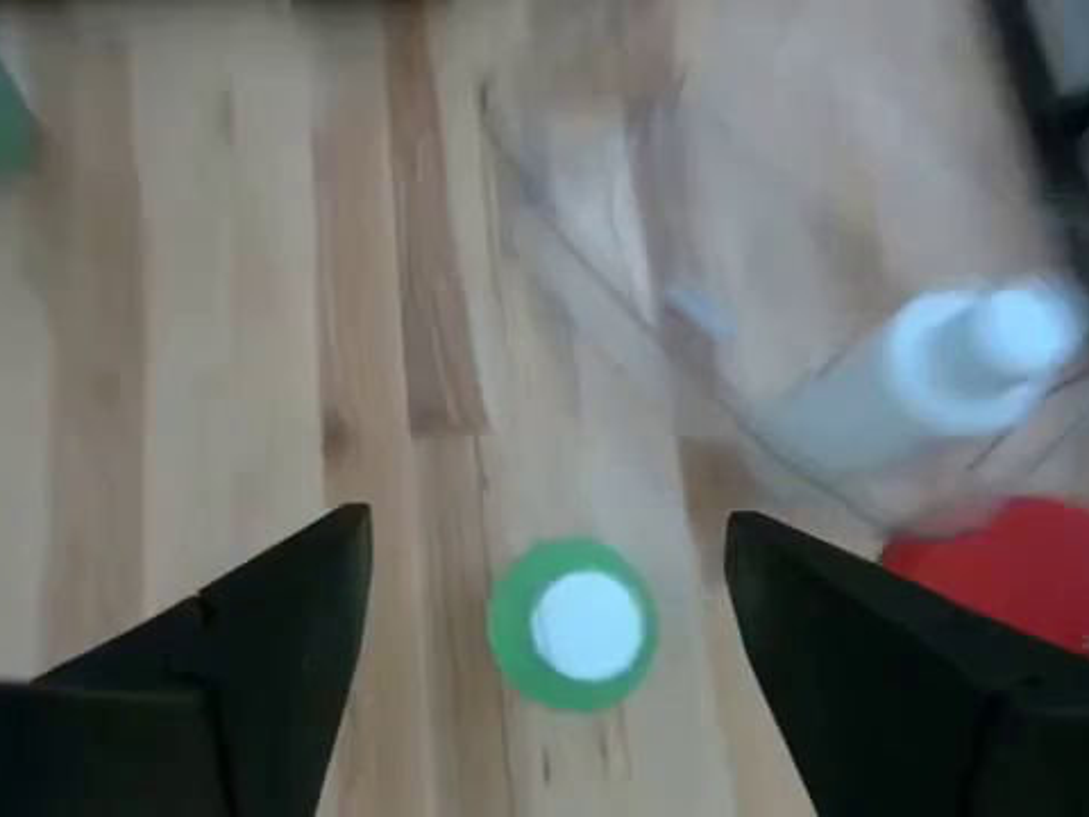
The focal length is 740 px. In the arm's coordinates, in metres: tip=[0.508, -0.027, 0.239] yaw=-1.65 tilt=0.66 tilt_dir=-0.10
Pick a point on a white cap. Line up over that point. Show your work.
White cap: at (586, 622)
Spot straight below the gripper: (497, 608)
Error right in the picture ≈ 0.017 m
Error up in the picture ≈ -0.010 m
Picture right, in the arm's axes = (cos(yaw), sin(yaw)) = (cos(-1.65), sin(-1.65)) = (-0.079, -0.997)
Picture up, in the arm's axes = (-sin(yaw), cos(yaw)) = (0.997, -0.079)
Move = error right × picture right + error up × picture up = 0.017 × (-0.079, -0.997) + (-0.010) × (0.997, -0.079) = (-0.011, -0.016) m
Goal = tip + move = (0.508, -0.027) + (-0.011, -0.016) = (0.497, -0.043) m
Length of the move = √((-0.011)² + (-0.016)²) = 0.019 m
Lined up before moving (within 0.02 m)? 0.019 < 0.02, so yes
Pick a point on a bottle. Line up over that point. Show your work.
Bottle: at (944, 377)
Spot straight below the gripper: (497, 608)
Error right in the picture ≈ 0.131 m
Error up in the picture ≈ 0.062 m
Picture right, in the arm's axes = (cos(yaw), sin(yaw)) = (cos(-1.65), sin(-1.65)) = (-0.079, -0.997)
Picture up, in the arm's axes = (-sin(yaw), cos(yaw)) = (0.997, -0.079)
Move = error right × picture right + error up × picture up = 0.131 × (-0.079, -0.997) + 0.062 × (0.997, -0.079) = (0.051, -0.136) m
Goal = tip + move = (0.508, -0.027) + (0.051, -0.136) = (0.559, -0.163) m
Length of the move = √(0.051² + (-0.136)²) = 0.145 m
Lined up before moving (within 0.02 m)? 0.145 ≥ 0.02, so no
